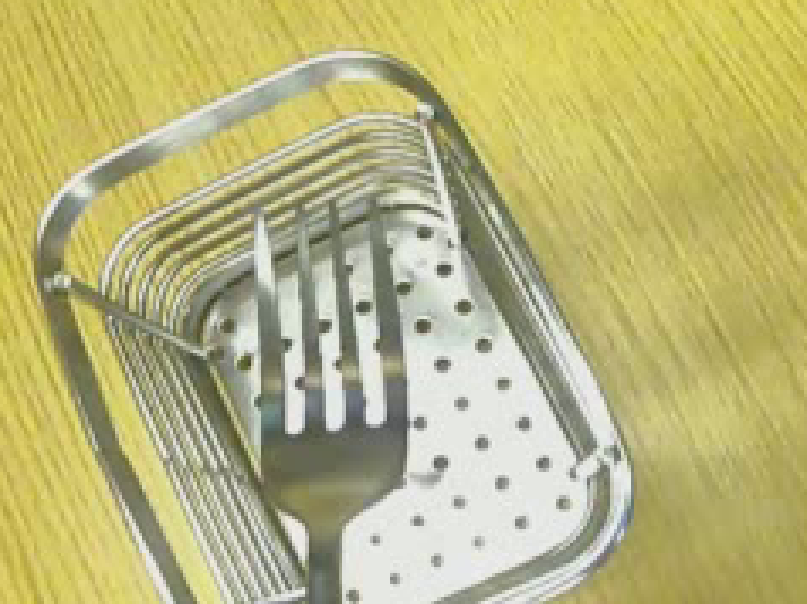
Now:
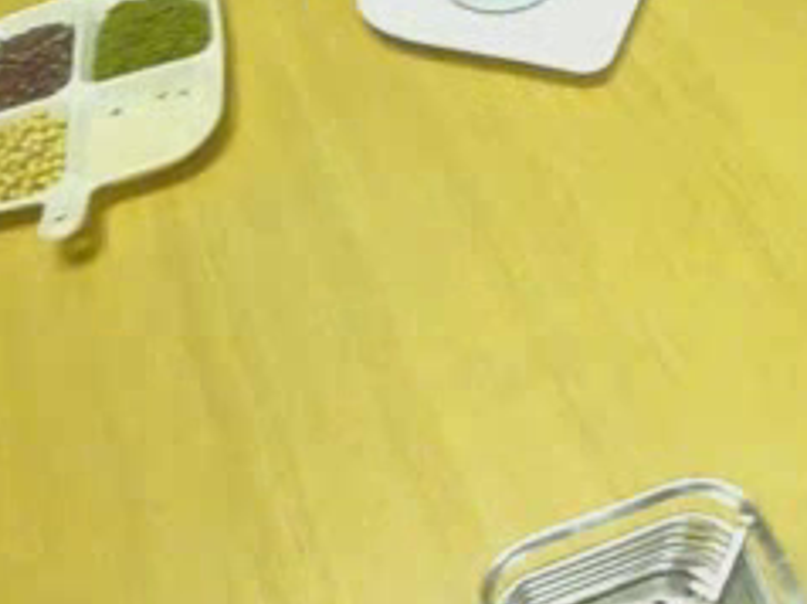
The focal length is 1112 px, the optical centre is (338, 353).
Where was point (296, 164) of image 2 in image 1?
out of view
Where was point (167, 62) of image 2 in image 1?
out of view
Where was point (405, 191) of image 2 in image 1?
out of view
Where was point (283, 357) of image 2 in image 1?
out of view
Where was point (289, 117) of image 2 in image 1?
out of view
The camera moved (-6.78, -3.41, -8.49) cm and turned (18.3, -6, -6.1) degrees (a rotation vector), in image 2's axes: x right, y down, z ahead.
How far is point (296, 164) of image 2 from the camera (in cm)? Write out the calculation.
Same point in image 1: out of view, so can't triangulate
Estimated depth ≈ 52.5 cm
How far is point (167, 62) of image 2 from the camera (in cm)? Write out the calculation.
Same point in image 1: out of view, so can't triangulate
Estimated depth ≈ 57.0 cm
